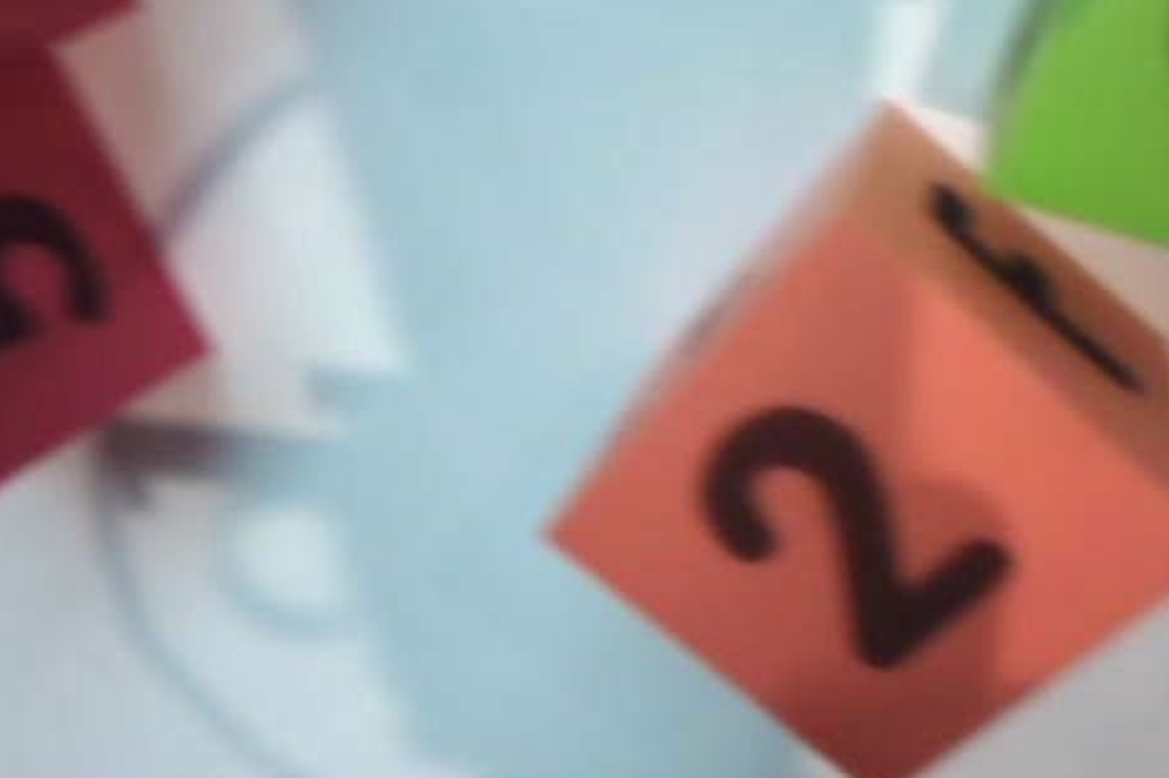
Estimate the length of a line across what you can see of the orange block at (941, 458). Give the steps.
True size ≈ 6.5 cm
Opposite edges: (744, 686), (1095, 281)
Size in pixels = √((1095 - 744)² + (686 - 281)²) = 536 px
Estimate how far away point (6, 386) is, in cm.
14.7
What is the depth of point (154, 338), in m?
0.171
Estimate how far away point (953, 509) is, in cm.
11.2
